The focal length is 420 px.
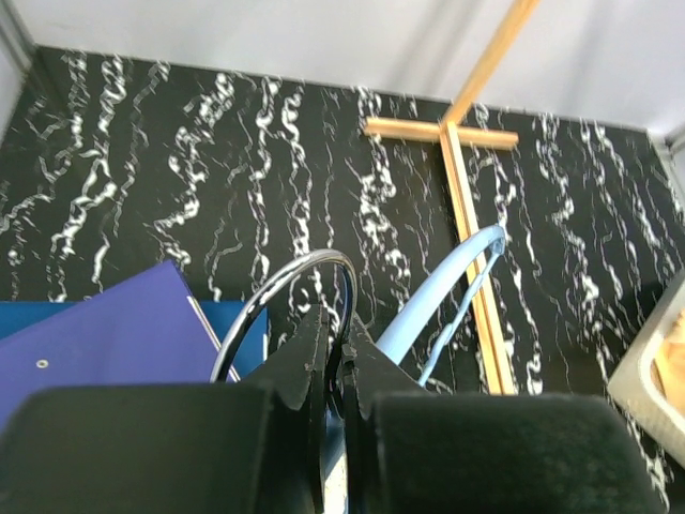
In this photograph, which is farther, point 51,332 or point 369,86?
point 369,86

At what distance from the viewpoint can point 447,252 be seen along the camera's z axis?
613mm

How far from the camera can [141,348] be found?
1.113 ft

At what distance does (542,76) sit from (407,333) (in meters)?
0.73

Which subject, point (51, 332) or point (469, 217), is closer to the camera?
point (51, 332)

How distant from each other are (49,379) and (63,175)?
329mm

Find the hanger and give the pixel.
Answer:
[439, 295]

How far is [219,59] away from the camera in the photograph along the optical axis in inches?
25.58

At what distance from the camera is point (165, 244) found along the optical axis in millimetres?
527

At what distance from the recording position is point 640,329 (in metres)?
0.63

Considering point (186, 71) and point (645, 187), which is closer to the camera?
point (186, 71)

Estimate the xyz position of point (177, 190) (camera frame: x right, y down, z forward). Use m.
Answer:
(-0.226, -0.096, 0.562)

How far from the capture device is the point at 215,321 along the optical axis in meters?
0.42

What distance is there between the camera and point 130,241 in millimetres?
519

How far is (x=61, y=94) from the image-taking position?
23.05 inches

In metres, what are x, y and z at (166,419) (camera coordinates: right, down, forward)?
(-0.014, 0.013, 0.033)

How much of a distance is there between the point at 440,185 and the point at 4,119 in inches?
24.43

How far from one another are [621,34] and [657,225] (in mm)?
328
